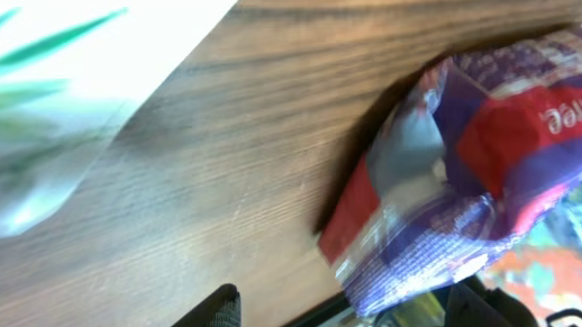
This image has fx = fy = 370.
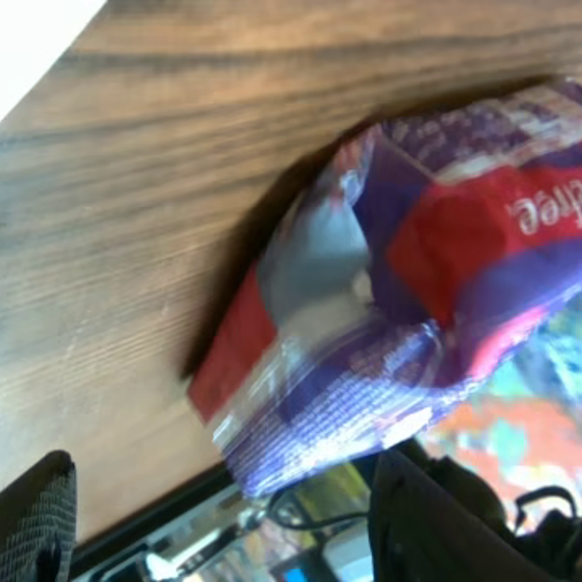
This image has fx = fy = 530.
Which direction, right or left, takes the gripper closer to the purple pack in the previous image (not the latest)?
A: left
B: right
B
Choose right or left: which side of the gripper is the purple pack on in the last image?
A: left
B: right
B
